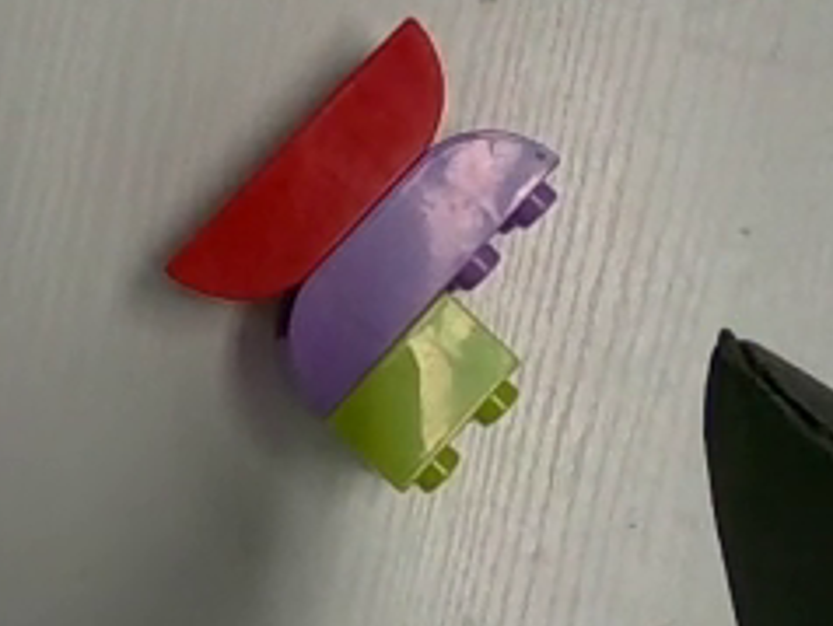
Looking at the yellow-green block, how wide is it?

About 1.9 cm, judging by the image.

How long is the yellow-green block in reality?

It's about 3.1 cm long.

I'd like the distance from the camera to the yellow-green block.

That's 24.3 cm.

